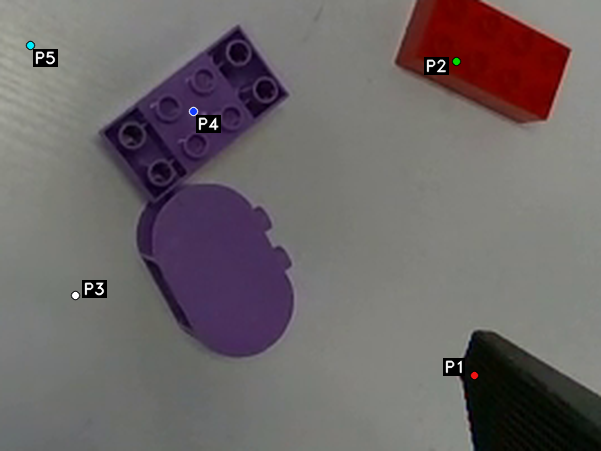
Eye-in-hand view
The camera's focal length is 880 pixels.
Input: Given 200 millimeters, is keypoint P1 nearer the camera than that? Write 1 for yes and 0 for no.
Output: 1
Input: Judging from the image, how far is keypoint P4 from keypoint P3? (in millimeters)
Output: 78
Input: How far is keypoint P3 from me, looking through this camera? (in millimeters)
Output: 310
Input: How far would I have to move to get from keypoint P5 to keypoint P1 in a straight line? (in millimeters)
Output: 215
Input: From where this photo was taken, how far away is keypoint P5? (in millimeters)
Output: 301
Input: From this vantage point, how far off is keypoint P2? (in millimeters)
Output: 341
